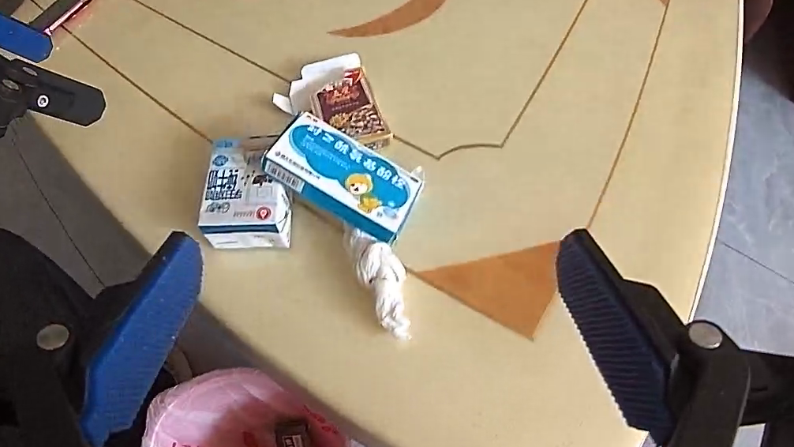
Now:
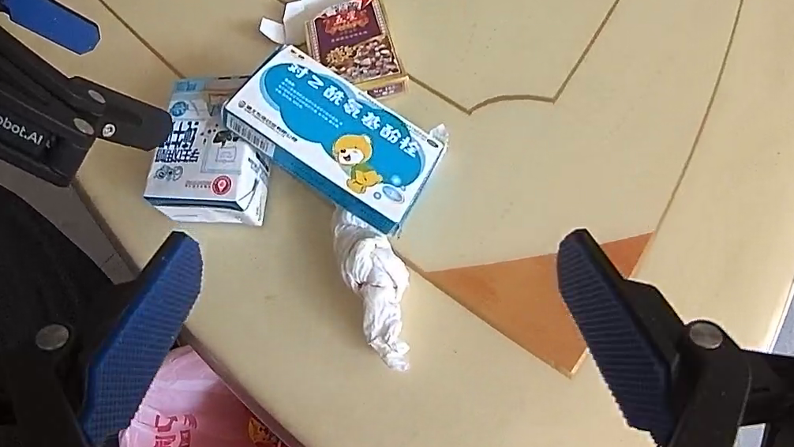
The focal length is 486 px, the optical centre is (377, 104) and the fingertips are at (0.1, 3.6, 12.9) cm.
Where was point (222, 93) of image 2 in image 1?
[255, 148]
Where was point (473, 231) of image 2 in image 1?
[450, 241]
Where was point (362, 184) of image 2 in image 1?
[368, 207]
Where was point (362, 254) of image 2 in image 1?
[373, 256]
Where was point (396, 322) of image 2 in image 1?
[400, 304]
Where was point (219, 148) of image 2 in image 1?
[258, 187]
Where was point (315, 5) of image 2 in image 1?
[315, 83]
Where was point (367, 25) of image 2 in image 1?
[358, 97]
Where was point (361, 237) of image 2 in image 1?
[370, 243]
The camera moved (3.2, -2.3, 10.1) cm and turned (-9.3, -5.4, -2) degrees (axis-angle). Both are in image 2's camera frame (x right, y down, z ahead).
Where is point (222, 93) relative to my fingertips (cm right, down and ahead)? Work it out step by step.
Same point in image 1: (255, 148)
Lens distortion: small
Without the rotation = (255, 148) rotated by (9.3, 5.4, 2) degrees = (303, 65)
Disparity in x = 303 - 222 = 81 px
Pixels from centre = 303 - 377 = -74 px
Depth = (focal length * move right - pixels from centre * move ahead) / disparity = (486 * 3.2 - (-74) * 10.1) / 81 = (1555.2 - (-747.4)) / 81 = 2302.6 / 81 = 28.4 cm
Right of the camera ~ -9.5 cm
Down from the camera ~ -0.7 cm
From the fingertips = (right, down, depth) - fingertips = (-9.5, -0.7, 28.4) - (0.1, 3.6, 12.9) = (-9.6, -4.3, 15.5) cm
Between the fingers? no
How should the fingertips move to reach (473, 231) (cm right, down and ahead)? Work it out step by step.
Same point in image 1: (450, 241)
Lens distortion: small
Without the rotation = (450, 241) rotated by (9.3, 5.4, 2) degrees = (491, 164)
Disparity in y = 164 - 231 = -67 px
Pixels from centre = 164 - 104 = 60 px
Depth = (focal length * move down - pixels from centre * move ahead) / disparity = (486 * (-2.3) - 60 * 10.1) / (-67) = (-1117.8 - 606) / (-67) = -1723.8 / (-67) = 25.7 cm
Right of the camera ~ 5.3 cm
Down from the camera ~ 7.0 cm
From the fingertips = (right, down, depth) - fingertips = (5.3, 7.0, 25.7) - (0.1, 3.6, 12.9) = (5.2, 3.4, 12.8) cm
Between the fingers? no
